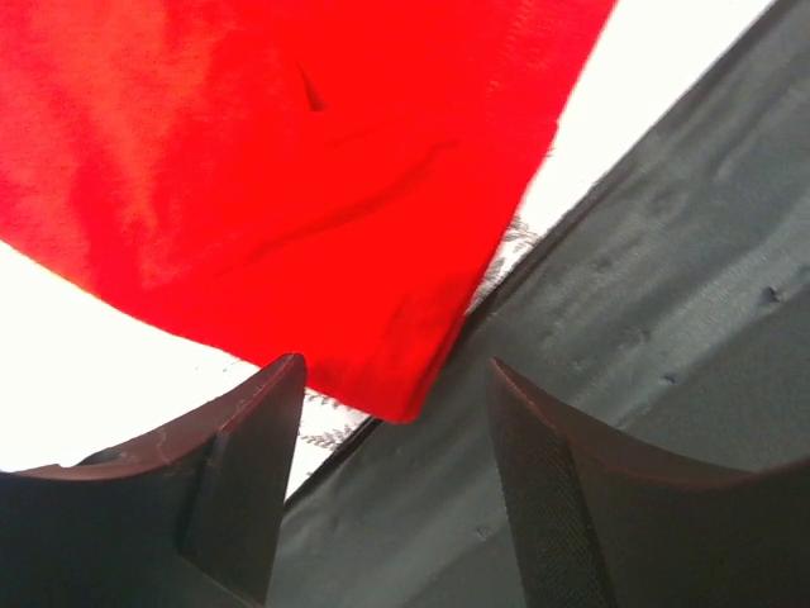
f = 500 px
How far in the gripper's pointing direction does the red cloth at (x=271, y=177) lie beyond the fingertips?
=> 46 mm
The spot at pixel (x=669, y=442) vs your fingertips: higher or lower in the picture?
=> lower
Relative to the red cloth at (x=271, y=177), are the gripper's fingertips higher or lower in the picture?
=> lower
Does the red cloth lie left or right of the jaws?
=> left
